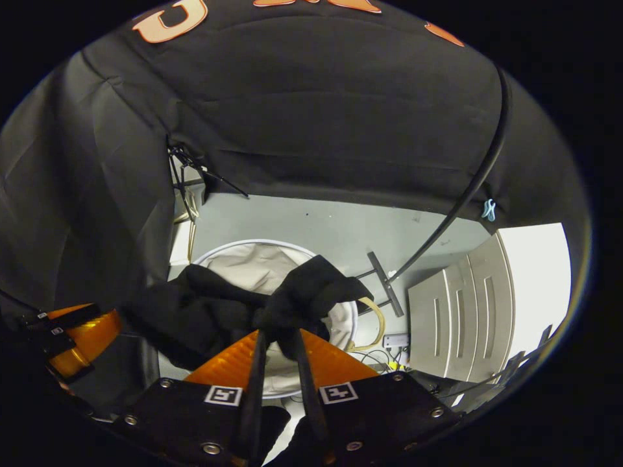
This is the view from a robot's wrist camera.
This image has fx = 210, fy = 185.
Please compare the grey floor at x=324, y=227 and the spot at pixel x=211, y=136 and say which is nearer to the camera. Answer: spot at pixel x=211, y=136
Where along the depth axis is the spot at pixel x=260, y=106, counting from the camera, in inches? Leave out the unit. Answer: 23.4
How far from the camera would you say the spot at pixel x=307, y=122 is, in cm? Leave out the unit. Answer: 66.4
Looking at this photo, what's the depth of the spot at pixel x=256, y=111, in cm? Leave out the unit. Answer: 61.6
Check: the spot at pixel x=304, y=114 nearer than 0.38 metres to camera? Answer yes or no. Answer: no
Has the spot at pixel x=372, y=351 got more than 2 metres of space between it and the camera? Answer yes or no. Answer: no
